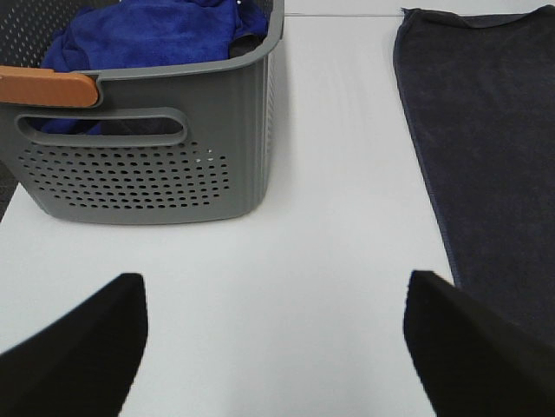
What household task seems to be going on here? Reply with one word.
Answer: Laundry
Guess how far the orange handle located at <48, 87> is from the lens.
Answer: 10.9 in
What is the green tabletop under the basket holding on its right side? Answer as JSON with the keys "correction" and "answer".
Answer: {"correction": "The tabletop is white, not green.", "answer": "a dark cloth"}
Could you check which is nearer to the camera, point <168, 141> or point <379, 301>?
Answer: point <168, 141>
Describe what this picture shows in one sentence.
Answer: A grey plastic basket with fabric in it sits on a white surface, with a dark cloth laid out to the right and two black gripper fingers at the bottom.
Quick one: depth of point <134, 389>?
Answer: 13.3 in
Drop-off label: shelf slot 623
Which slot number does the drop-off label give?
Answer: The label gives shelf slot 623.
